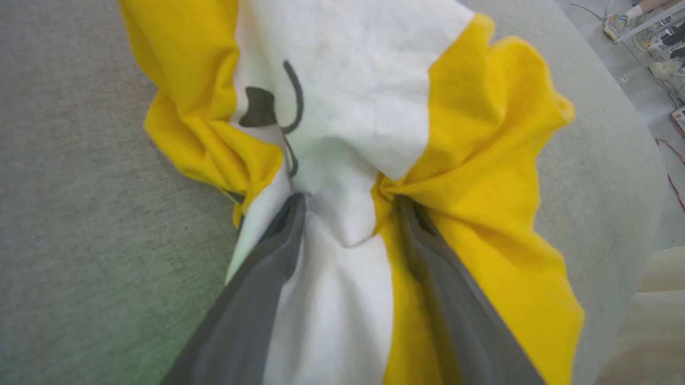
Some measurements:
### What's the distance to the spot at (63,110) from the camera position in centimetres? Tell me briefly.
8.8 centimeters from the camera.

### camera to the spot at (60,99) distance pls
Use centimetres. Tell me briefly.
8.9 centimeters, roughly.

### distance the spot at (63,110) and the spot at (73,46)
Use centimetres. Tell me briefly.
My estimate is 3.3 centimeters.

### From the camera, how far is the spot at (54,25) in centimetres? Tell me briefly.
About 10.1 centimeters.

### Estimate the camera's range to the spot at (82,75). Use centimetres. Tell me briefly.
I'd estimate 9.5 centimeters.

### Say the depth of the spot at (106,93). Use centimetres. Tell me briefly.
9.5 centimeters from the camera.

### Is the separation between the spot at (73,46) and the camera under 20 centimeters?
Yes

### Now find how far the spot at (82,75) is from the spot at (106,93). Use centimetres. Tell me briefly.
Around 1.3 centimeters.

